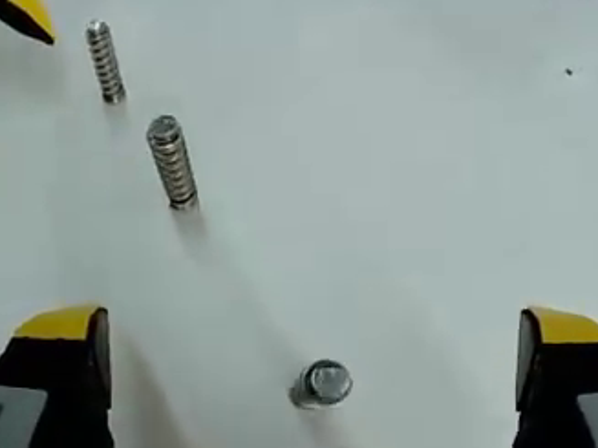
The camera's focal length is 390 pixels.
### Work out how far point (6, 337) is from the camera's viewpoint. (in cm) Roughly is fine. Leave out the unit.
15

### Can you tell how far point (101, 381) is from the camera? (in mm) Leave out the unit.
78

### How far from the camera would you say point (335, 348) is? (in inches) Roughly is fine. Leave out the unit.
7

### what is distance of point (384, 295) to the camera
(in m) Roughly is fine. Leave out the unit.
0.18

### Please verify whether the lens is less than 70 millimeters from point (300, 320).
No

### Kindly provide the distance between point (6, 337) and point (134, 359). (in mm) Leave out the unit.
72

